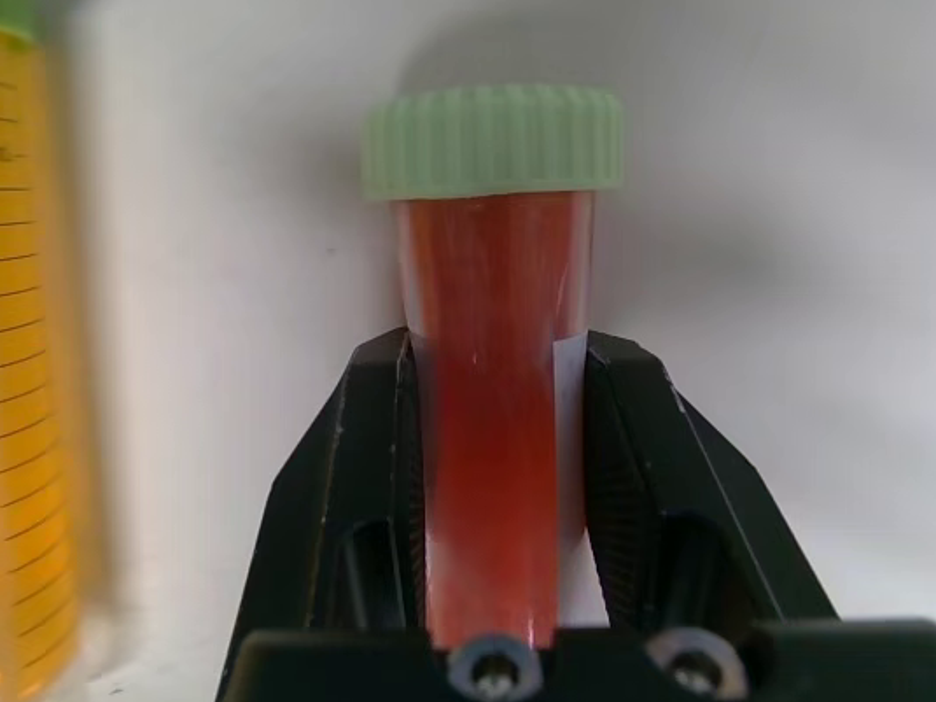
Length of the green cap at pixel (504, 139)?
3.1cm
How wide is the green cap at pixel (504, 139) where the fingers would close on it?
1.1cm
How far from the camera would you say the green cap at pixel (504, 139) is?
7.5cm
